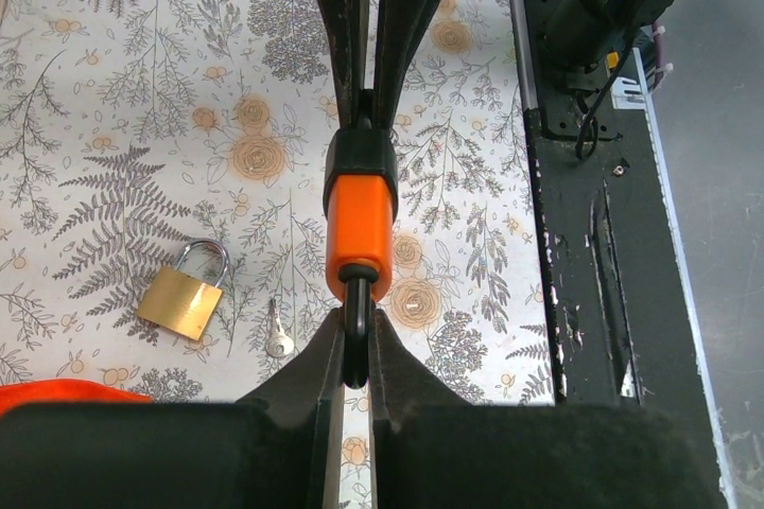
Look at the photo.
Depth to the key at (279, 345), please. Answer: 33.3 cm
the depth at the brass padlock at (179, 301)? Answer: 31.4 cm
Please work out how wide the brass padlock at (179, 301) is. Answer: 4.6 cm
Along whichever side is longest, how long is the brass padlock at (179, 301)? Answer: 7.3 cm
